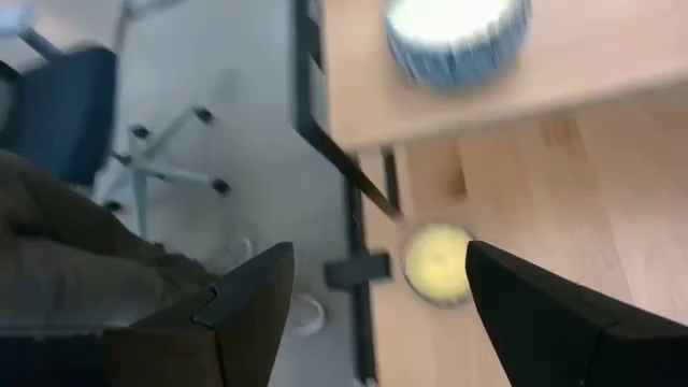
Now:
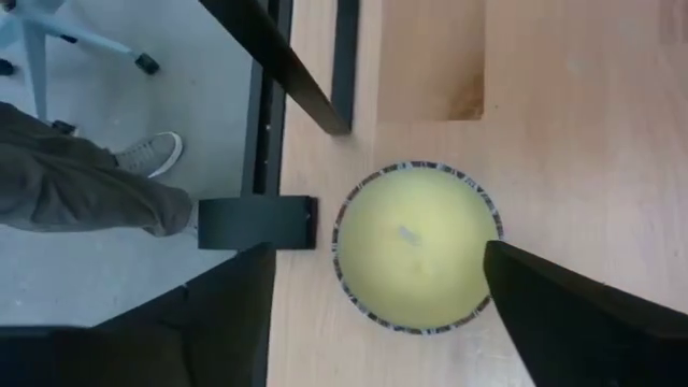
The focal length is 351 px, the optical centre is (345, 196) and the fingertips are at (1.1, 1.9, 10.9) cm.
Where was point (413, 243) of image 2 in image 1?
[442, 262]
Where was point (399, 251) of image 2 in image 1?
[436, 267]
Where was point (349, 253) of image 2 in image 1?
[412, 272]
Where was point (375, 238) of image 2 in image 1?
[422, 263]
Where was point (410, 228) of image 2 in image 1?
[438, 256]
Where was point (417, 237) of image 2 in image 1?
[442, 260]
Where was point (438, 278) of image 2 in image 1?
[456, 278]
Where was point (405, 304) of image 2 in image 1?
[443, 289]
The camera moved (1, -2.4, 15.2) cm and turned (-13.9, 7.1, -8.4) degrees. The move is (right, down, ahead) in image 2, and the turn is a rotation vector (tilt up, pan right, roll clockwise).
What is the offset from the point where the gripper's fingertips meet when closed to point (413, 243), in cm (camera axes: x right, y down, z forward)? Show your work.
Same point in image 1: (442, 262)
Lens distortion: small
Corrected for the turn = (442, 262) rotated by (13.9, -7.1, 8.4) degrees = (391, 185)
Shift in y = 185 - 243 = -58 px
Pixels from centre = 185 - 196 = -11 px
Depth = (focal length * move down - pixels from centre * move ahead) / shift = (351 * (-2.4) - (-11) * 15.2) / (-58) = (-842.4 - (-167.2)) / (-58) = -675.2 / (-58) = 11.6 cm
Right of the camera = (x - centre x) * depth / focal length = (413 - 345) * 11.6 / 351 = 2.2 cm
Down from the camera = (y - centre y) * depth / focal length = (243 - 196) * 11.6 / 351 = 1.6 cm
From the fingertips = (right, down, depth) - fingertips = (2.2, 1.6, 11.6) - (1.1, 1.9, 10.9) = (1.1, -0.3, 0.7) cm
Would the fingertips close on that exact spot? maybe
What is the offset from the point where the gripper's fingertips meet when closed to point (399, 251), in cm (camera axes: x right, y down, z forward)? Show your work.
Same point in image 1: (436, 267)
Lens distortion: small
Corrected for the turn = (436, 267) rotated by (13.9, -7.1, 8.4) degrees = (385, 189)
Shift in y = 189 - 251 = -62 px
Pixels from centre = 189 - 196 = -7 px
Depth = (focal length * move down - pixels from centre * move ahead) / shift = (351 * (-2.4) - (-7) * 15.2) / (-62) = (-842.4 - (-106.4)) / (-62) = -736 / (-62) = 11.9 cm
Right of the camera = (x - centre x) * depth / focal length = (399 - 345) * 11.9 / 351 = 1.8 cm
Down from the camera = (y - centre y) * depth / focal length = (251 - 196) * 11.9 / 351 = 1.9 cm
From the fingertips = (right, down, depth) - fingertips = (1.8, 1.9, 11.9) - (1.1, 1.9, 10.9) = (0.7, 0.0, 1.0) cm
Would the fingertips close on that exact spot? maybe
